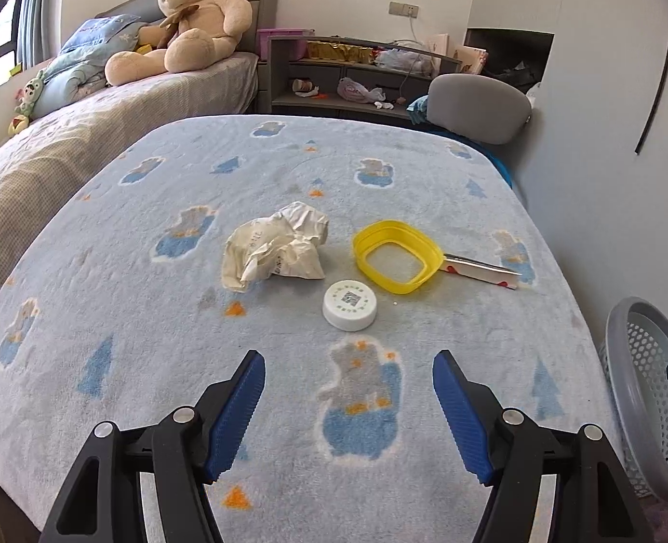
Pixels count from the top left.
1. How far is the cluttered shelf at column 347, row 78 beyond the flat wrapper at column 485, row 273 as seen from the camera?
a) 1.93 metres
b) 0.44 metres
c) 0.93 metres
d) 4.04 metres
c
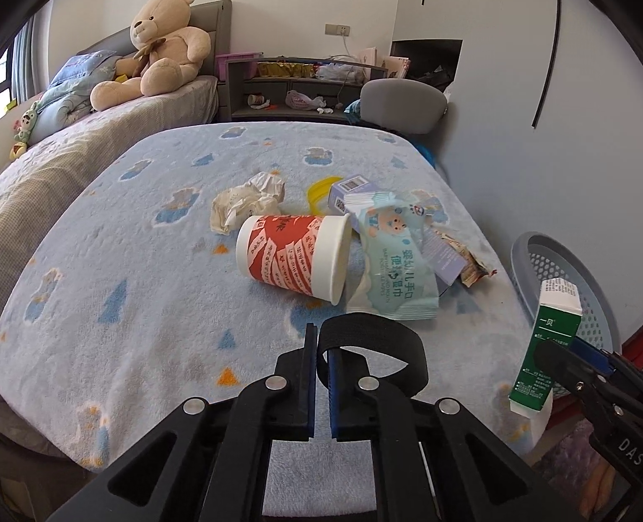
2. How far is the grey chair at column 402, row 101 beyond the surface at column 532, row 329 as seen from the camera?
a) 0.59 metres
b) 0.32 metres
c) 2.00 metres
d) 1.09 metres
a
